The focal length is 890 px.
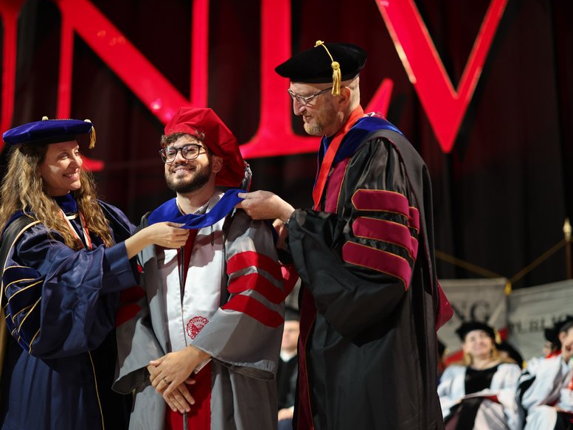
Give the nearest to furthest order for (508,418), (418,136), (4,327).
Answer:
(4,327), (508,418), (418,136)

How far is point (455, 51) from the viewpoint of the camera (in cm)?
593

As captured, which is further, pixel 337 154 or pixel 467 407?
pixel 467 407

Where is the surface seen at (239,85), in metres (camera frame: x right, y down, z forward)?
(-0.34, -0.94, 6.43)

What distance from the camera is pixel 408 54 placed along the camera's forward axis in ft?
19.5

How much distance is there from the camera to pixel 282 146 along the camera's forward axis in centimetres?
612

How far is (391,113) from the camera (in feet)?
19.6

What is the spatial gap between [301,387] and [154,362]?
17.4 inches

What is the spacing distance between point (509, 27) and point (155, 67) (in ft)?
8.49

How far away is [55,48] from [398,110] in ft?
9.32

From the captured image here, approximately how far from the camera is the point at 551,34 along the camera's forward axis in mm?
5716

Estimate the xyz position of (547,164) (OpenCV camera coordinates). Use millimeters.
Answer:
(1627, -318, 5616)

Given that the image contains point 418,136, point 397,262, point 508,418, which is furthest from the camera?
point 418,136

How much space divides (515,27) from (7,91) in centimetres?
385

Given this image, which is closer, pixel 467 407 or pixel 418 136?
pixel 467 407

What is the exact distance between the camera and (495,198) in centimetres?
573

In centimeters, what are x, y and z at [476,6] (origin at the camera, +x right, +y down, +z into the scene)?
(126, -139, 595)

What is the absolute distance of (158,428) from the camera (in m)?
2.59

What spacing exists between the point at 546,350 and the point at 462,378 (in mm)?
495

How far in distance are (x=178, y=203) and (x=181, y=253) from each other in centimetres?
19

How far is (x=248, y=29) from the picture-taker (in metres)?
6.50

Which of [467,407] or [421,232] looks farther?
[467,407]

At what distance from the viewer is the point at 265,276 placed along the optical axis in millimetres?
2686
